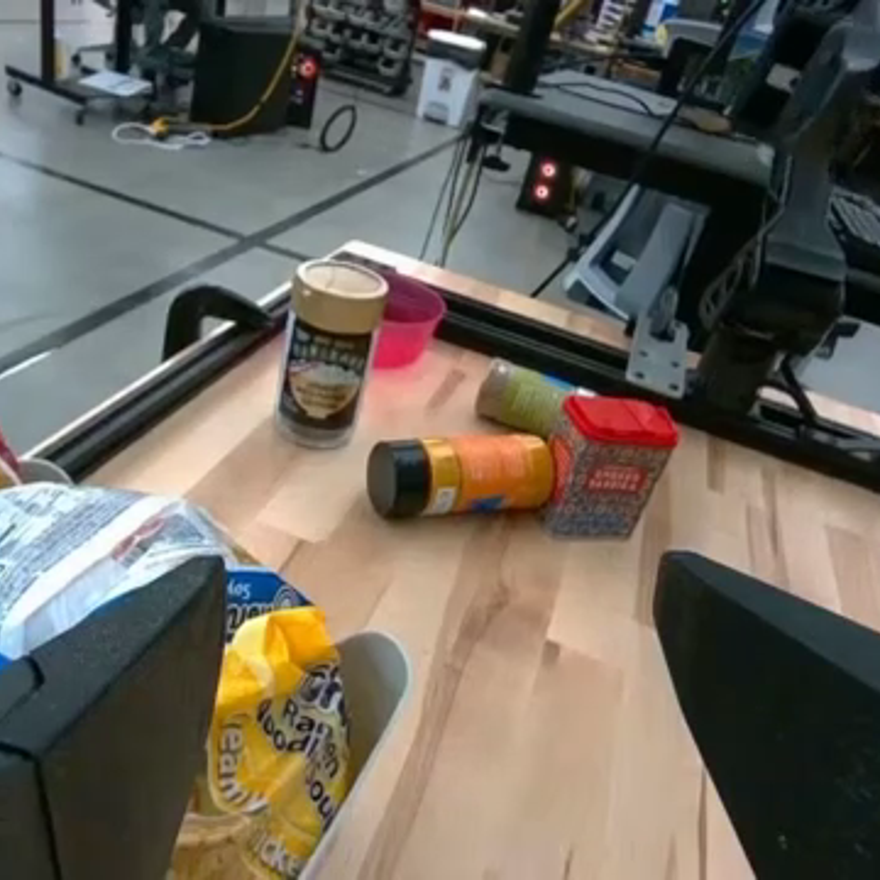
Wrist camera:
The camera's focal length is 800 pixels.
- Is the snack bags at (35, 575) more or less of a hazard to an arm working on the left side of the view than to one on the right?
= more
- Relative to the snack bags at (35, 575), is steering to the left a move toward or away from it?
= toward
